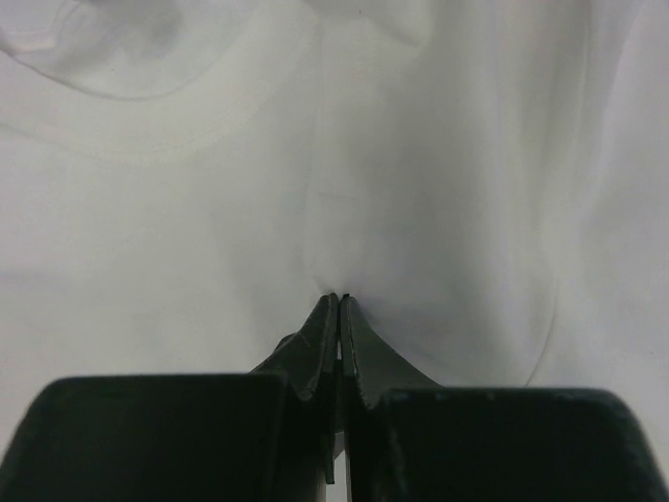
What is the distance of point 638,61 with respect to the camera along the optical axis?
0.421 ft

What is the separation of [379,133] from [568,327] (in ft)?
0.307

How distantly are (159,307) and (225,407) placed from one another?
0.155 metres

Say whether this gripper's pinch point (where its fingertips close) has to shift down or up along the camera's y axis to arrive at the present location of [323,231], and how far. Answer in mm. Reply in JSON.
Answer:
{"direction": "up", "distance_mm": 28}

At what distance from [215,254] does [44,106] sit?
104 mm

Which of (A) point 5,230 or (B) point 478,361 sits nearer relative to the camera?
(B) point 478,361

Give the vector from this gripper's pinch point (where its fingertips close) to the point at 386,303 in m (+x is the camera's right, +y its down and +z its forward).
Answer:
(0.017, -0.001, 0.002)

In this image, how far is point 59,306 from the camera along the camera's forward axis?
0.601ft

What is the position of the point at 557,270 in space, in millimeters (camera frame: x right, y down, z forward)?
(72, 4, 138)

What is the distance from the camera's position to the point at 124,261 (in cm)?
17.4

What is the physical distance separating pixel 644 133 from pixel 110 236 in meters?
0.203

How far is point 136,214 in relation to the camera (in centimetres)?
17.1

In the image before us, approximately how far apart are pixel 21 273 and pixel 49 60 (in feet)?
0.314

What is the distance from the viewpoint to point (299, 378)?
0.255 ft

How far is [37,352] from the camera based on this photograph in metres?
0.188

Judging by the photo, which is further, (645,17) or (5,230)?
(5,230)

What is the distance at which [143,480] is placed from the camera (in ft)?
0.095

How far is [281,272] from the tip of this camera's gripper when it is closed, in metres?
0.027

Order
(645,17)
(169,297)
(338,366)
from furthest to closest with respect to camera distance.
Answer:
(169,297) > (645,17) > (338,366)

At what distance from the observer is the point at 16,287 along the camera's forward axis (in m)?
0.188

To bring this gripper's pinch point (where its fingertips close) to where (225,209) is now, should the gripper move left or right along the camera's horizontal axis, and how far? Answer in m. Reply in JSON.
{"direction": "left", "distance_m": 0.045}

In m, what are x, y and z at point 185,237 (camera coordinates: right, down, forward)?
(-0.064, -0.008, 0.167)

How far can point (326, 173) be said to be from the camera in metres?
0.153

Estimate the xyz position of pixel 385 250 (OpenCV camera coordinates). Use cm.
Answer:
(1.5, -0.3, 15.1)

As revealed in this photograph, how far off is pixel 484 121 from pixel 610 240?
57 mm

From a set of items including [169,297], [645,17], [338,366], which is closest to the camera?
[338,366]
